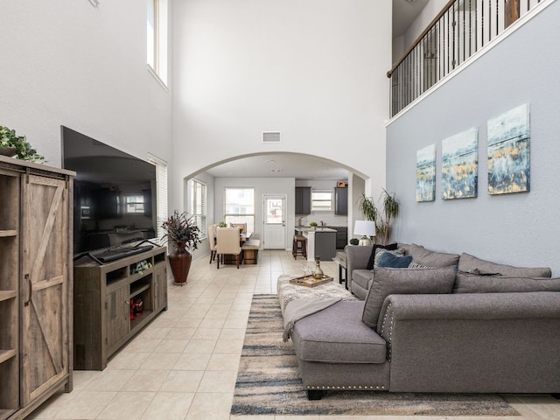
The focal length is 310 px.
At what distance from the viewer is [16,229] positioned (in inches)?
68.3

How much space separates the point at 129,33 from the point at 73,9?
1.21 meters

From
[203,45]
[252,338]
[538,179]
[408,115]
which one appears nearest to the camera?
[538,179]

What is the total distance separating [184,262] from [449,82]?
15.2 feet

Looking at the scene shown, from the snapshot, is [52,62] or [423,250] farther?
[423,250]

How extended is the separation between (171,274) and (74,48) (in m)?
3.87

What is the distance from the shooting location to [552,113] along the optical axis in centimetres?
229

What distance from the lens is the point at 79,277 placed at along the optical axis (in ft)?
8.23

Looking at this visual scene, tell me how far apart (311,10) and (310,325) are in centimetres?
572

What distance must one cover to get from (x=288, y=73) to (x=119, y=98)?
3.08 m

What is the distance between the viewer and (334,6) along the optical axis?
577 centimetres

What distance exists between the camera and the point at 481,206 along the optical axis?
10.1 ft

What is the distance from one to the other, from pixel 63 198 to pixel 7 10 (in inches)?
52.3

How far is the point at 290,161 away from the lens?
26.4ft

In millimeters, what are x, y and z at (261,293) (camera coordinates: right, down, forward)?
(-297, 1318, 4957)

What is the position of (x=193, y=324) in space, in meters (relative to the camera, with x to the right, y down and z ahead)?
(-0.98, 1.30, 3.58)

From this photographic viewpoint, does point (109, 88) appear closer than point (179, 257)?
Yes

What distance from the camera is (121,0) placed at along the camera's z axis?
12.5ft

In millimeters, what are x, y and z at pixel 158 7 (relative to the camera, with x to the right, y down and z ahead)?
(-2093, -3499, 5430)

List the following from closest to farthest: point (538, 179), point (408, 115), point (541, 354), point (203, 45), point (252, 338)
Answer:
point (541, 354) → point (538, 179) → point (252, 338) → point (408, 115) → point (203, 45)

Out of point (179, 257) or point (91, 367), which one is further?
point (179, 257)

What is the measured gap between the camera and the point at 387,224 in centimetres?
544

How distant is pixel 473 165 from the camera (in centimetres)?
316
